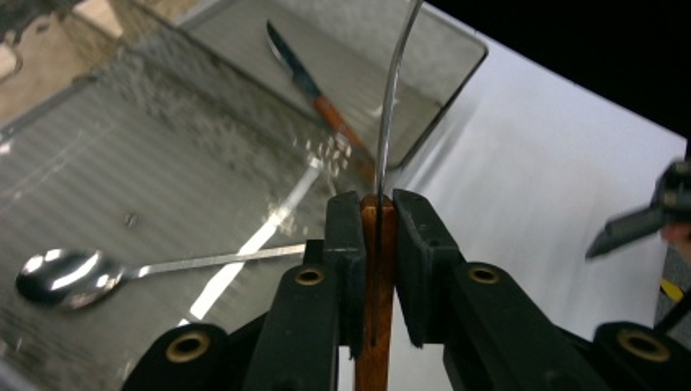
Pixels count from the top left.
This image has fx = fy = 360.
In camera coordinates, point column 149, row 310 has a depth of 22.6 centimeters.
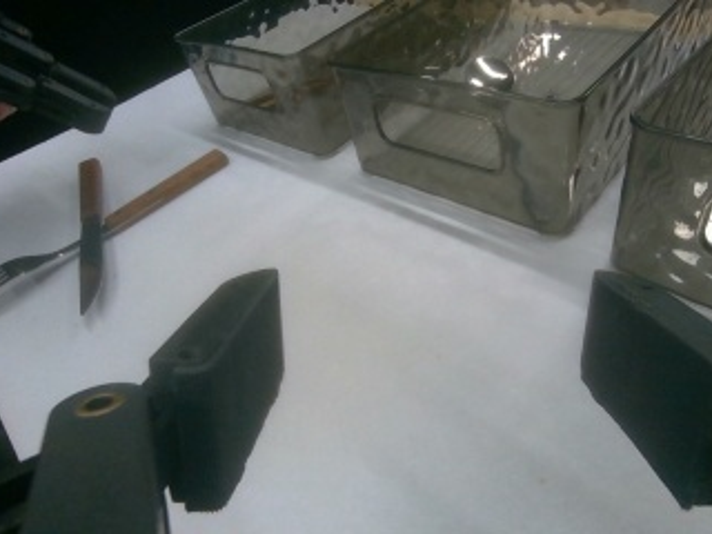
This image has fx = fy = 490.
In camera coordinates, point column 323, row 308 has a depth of 25.2 centimeters.
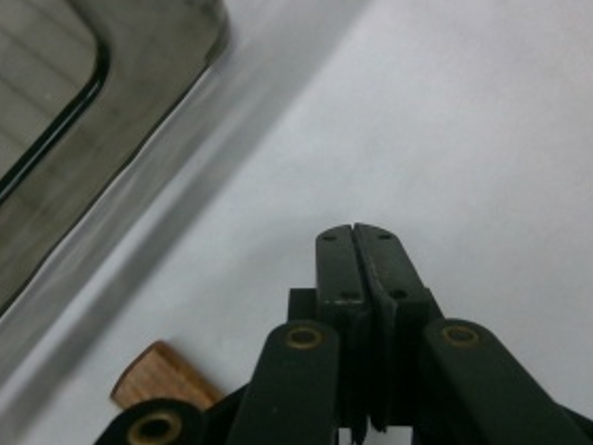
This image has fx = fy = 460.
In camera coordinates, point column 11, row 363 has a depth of 11.1 centimeters.
